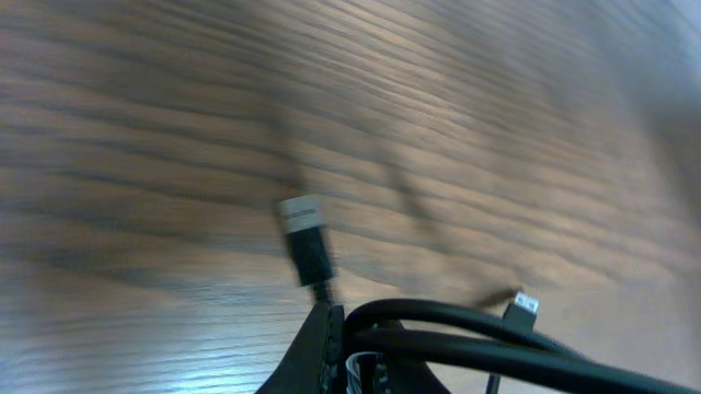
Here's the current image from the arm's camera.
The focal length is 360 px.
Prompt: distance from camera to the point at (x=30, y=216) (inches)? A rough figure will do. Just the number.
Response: 4

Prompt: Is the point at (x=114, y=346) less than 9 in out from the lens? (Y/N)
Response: Y.

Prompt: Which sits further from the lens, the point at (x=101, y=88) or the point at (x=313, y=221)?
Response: point at (x=313, y=221)

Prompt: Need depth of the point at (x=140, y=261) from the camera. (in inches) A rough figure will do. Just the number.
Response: 5

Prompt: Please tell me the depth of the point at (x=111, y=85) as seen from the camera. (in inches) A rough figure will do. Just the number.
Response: 5

